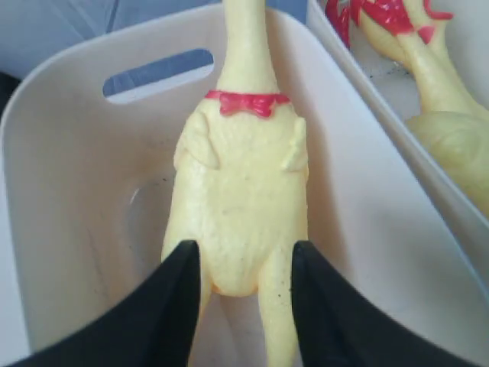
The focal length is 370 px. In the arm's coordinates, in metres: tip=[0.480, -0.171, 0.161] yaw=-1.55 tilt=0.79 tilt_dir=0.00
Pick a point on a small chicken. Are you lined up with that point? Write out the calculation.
Small chicken: pixel (238, 200)
Going straight down, the gripper lands at: (239, 310)
Gap right in the picture: about -0.002 m
Gap up in the picture: about 0.052 m
Picture right, in the arm's axes = (cos(yaw), sin(yaw)) = (cos(-1.55), sin(-1.55)) = (0.021, -1.000)
Picture up, in the arm's axes = (-sin(yaw), cos(yaw)) = (1.000, 0.021)
Move = gap right * picture right + gap up * picture up = -0.002 * (0.021, -1.000) + 0.052 * (1.000, 0.021) = (0.052, 0.003) m
Goal = tip + move = (0.480, -0.171) + (0.052, 0.003) = (0.532, -0.168) m
Length of the move = sqrt(0.052^2 + 0.003^2) = 0.052 m
Lined up (within 0.02 m)? 0.052 >= 0.02, so no
